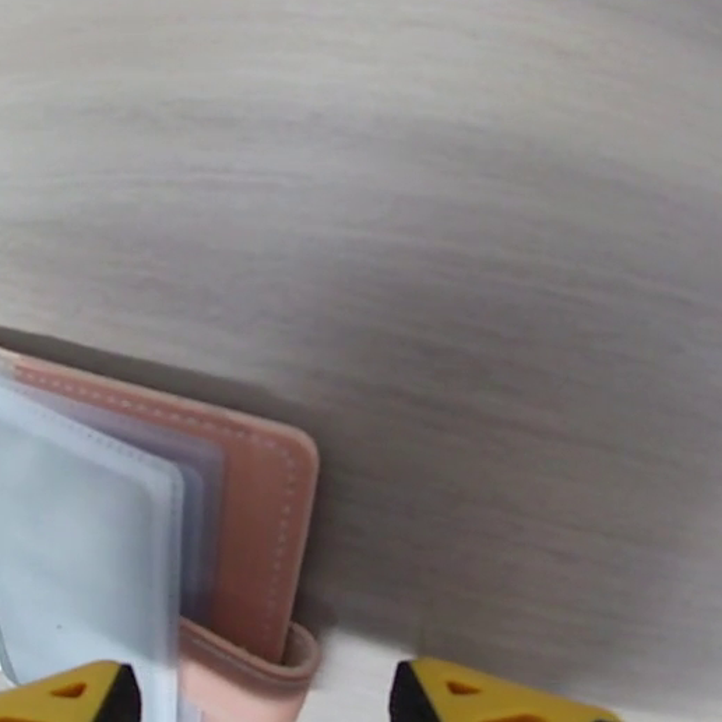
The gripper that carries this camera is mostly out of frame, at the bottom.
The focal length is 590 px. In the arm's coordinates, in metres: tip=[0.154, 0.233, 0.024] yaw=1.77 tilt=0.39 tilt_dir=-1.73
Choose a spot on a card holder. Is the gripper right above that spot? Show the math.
Card holder: at (249, 662)
Where the gripper would land: (309, 653)
Error right in the picture ≈ -0.009 m
Error up in the picture ≈ 0.000 m
Picture right, in the arm's axes = (cos(yaw), sin(yaw)) = (cos(1.77), sin(1.77)) = (-0.198, 0.980)
Picture up, in the arm's axes = (-sin(yaw), cos(yaw)) = (-0.980, -0.198)
Move = error right × picture right + error up × picture up = -0.009 × (-0.198, 0.980) + 0.000 × (-0.980, -0.198) = (0.002, -0.009) m
Goal = tip + move = (0.154, 0.233) + (0.002, -0.009) = (0.156, 0.224) m
Distance to move = √(0.002² + (-0.009)²) = 0.009 m
Lined up (within 0.02 m)? 0.009 < 0.02, so yes
